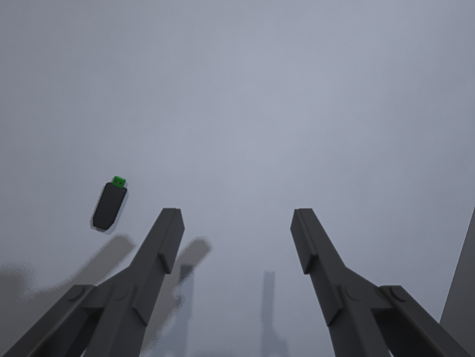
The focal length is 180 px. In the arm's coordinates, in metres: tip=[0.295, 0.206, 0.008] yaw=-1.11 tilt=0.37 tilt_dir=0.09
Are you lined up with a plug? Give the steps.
Plug: pixel (109, 203)
Going straight down, the gripper lands at: (228, 190)
Gap right in the image ≈ -0.091 m
Gap up in the image ≈ -0.006 m
Image right, in the arm's axes = (cos(yaw), sin(yaw)) = (cos(-1.11), sin(-1.11)) = (0.445, -0.896)
Image up, in the arm's axes = (-sin(yaw), cos(yaw)) = (0.896, 0.445)
Move = gap right * image right + gap up * image up = -0.091 * (0.445, -0.896) + (-0.006) * (0.896, 0.445) = (-0.046, 0.079) m
New position = tip + move = (0.295, 0.206) + (-0.046, 0.079) = (0.249, 0.285) m
Length of the move = sqrt((-0.046)^2 + 0.079^2) = 0.091 m
Lined up (within 0.02 m)? 0.091 >= 0.02, so no
